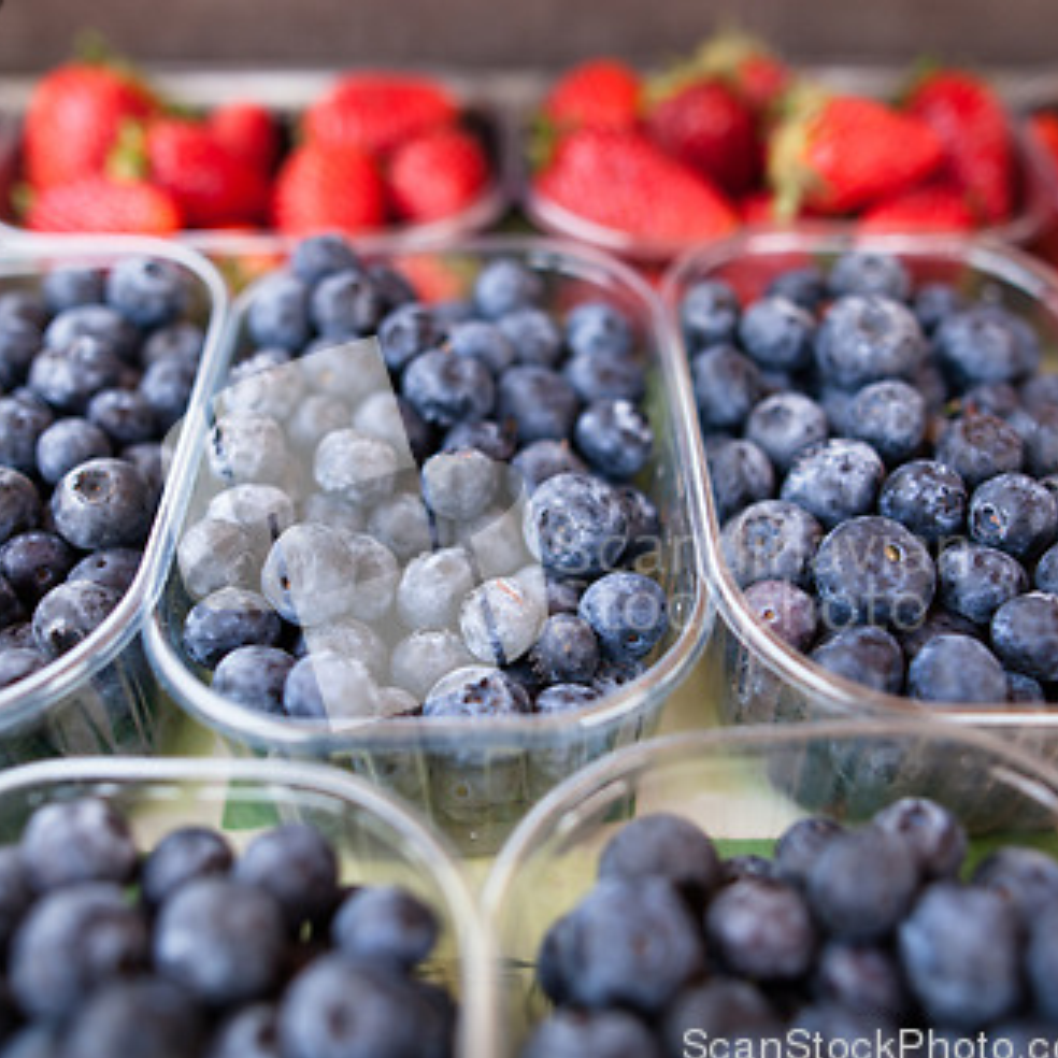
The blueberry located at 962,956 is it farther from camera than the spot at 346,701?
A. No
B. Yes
A.
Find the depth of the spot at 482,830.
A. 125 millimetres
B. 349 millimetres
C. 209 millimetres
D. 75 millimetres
C.
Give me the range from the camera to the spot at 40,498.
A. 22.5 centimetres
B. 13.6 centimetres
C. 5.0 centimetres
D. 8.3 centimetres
A.
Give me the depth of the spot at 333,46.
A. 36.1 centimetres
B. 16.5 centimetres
A.
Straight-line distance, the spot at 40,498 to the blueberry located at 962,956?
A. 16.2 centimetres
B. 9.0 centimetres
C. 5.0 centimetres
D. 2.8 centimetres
A.
